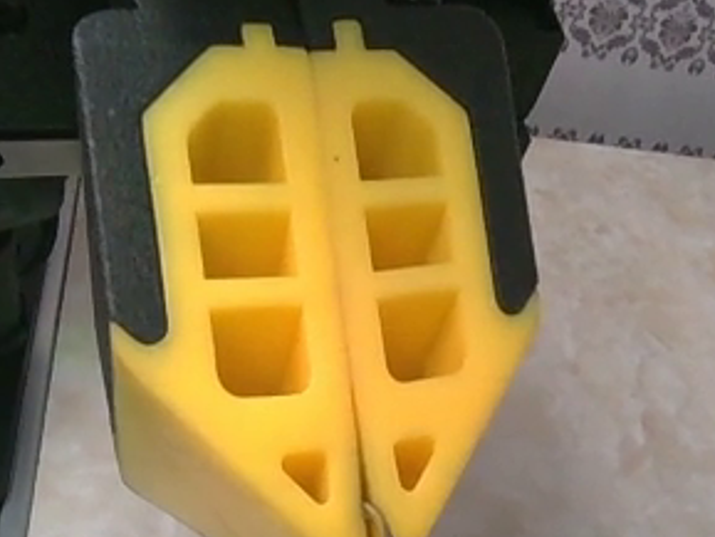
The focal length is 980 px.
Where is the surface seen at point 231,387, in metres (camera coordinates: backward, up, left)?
(-0.115, -0.014, 0.015)

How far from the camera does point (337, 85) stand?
0.394 ft

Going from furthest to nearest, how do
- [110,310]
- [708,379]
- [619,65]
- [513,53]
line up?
[619,65] > [708,379] > [513,53] > [110,310]

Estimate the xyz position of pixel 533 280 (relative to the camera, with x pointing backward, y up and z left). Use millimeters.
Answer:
(-119, -2, -22)

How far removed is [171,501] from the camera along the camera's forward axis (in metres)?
0.116

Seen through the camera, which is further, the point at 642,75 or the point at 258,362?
the point at 642,75

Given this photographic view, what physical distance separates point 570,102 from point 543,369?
33.5 centimetres

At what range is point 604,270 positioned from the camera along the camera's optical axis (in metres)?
0.612

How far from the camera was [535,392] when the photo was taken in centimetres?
51.4

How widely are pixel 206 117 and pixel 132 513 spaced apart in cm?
32.8

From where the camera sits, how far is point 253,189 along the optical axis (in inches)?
4.46

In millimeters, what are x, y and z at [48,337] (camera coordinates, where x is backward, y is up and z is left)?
(-480, -34, 148)

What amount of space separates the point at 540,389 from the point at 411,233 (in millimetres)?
413

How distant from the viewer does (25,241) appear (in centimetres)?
45.0

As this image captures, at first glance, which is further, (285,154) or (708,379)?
(708,379)

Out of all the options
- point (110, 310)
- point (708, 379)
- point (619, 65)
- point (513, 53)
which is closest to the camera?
point (110, 310)

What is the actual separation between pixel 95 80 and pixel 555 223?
1.819 feet

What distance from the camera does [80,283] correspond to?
20.27 inches

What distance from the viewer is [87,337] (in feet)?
1.592

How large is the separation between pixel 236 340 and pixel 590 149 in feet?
2.145

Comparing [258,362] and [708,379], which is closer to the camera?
[258,362]

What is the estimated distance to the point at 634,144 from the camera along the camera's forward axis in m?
0.830

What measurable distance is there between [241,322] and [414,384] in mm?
21
